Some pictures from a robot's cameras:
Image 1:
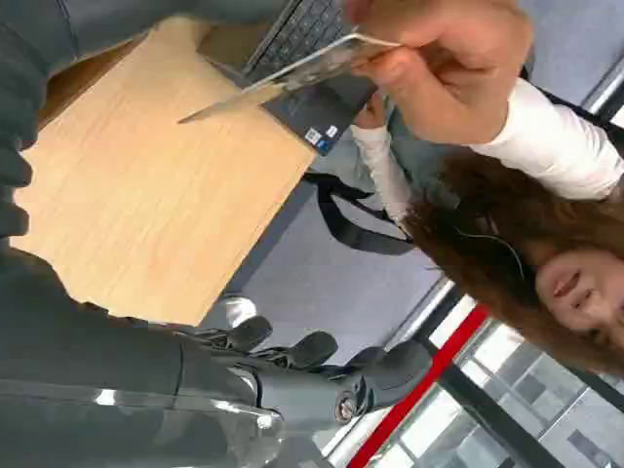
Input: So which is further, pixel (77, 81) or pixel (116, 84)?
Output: pixel (116, 84)
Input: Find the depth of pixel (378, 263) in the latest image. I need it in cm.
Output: 245.5
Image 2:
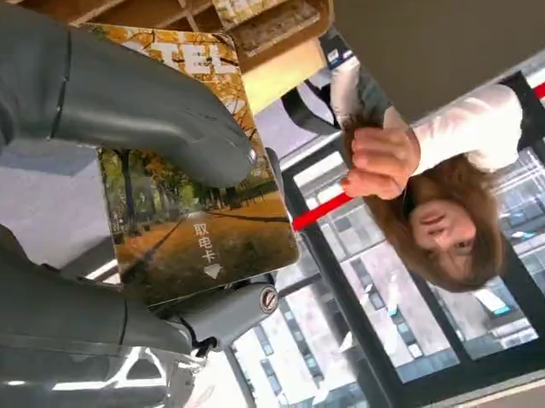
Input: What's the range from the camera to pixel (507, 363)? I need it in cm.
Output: 281.6
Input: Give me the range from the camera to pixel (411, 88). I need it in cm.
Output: 28.5
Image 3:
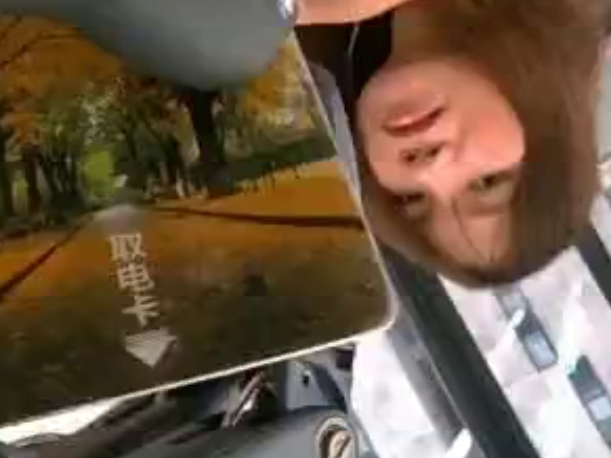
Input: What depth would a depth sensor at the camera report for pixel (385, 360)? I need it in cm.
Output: 353.3
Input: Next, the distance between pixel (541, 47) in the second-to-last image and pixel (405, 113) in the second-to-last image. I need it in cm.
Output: 8.8
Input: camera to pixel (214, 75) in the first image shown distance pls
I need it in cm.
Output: 46.4
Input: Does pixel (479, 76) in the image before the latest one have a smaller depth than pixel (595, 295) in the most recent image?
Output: Yes
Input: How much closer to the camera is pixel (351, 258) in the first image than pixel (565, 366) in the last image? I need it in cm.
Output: 100.7
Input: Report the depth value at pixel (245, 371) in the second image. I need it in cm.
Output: 363.3
